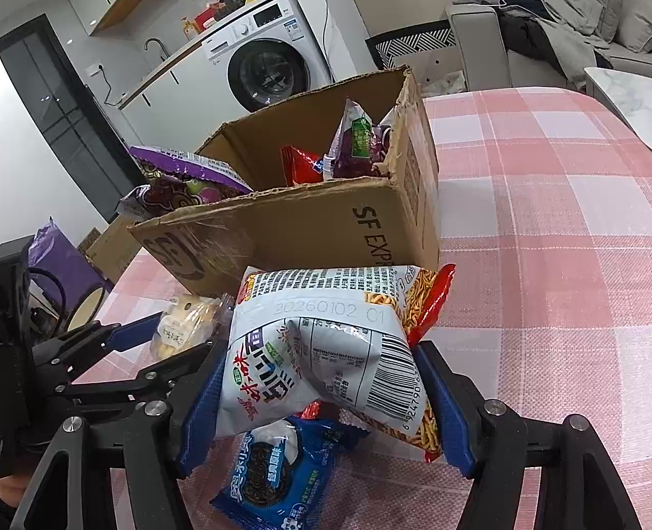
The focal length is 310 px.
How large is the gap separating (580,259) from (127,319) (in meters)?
0.476

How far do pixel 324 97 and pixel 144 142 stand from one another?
300.2 centimetres

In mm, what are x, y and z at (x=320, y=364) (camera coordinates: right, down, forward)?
(-2, 32, 98)

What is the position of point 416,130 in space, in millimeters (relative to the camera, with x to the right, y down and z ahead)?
(55, -81, 171)

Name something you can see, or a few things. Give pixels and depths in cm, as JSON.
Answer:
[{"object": "chip bag", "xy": [326, 349], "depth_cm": 9.5}, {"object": "blue cookie pack", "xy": [280, 481], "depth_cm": 12.5}]

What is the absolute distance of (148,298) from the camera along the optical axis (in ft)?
1.147

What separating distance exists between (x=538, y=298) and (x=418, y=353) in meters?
0.123

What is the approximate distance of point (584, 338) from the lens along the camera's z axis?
133 mm

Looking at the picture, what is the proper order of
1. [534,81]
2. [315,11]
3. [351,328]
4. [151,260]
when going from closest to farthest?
[351,328] < [151,260] < [534,81] < [315,11]

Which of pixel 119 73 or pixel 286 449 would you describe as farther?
pixel 119 73

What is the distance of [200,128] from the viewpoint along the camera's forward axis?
2.216 m

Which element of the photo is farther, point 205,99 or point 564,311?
point 205,99

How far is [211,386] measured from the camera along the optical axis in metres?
0.085

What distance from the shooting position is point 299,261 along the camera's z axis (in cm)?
17.1

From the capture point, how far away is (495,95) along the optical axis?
1.261ft

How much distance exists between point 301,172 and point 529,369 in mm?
204

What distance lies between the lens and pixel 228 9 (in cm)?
151.8

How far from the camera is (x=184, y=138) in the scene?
2.346 meters
